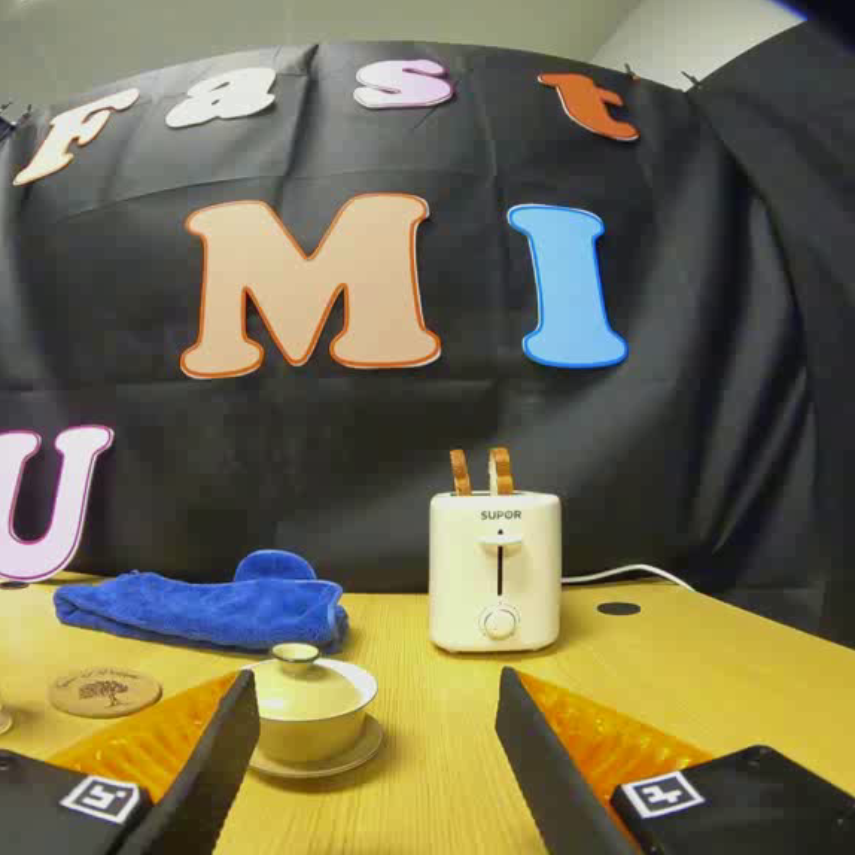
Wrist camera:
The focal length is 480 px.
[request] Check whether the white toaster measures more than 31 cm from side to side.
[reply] no
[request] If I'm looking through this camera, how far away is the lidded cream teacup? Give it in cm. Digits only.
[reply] 22.7
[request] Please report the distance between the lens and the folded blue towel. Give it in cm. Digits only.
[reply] 49.9
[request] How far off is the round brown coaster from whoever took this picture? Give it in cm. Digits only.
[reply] 31.3
